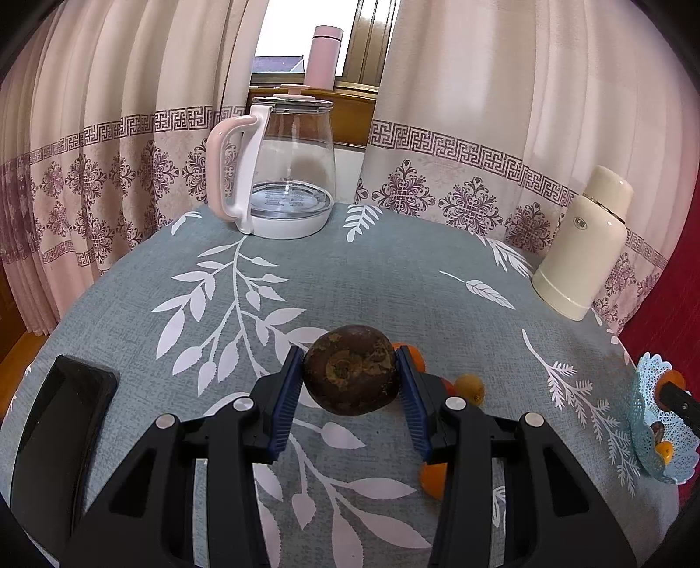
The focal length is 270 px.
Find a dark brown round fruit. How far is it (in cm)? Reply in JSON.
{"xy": [351, 375], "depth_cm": 10.3}
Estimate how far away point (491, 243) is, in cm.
45.8
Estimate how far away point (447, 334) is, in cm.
24.9
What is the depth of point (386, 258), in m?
0.344
